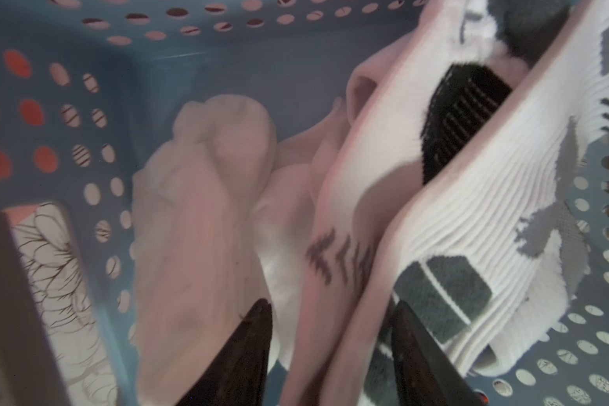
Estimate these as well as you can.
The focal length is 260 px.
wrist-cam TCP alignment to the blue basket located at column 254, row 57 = left 2 inches; up 3 inches
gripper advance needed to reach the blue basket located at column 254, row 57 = 4 inches
